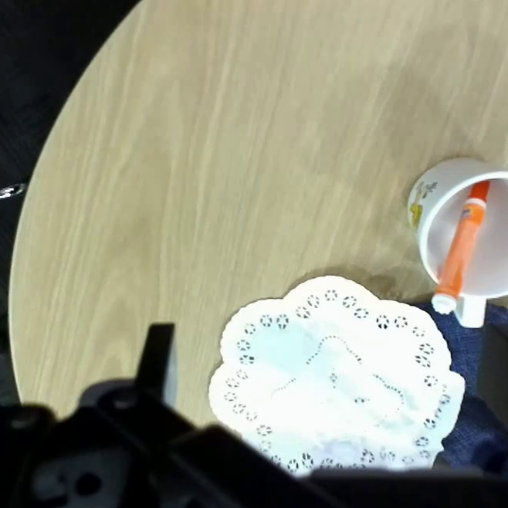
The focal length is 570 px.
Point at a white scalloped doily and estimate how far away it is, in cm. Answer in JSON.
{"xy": [336, 388], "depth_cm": 53.7}
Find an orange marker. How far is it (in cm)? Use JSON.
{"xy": [474, 209], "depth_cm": 42.8}
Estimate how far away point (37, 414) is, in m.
0.108
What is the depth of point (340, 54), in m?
0.436
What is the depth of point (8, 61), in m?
1.194
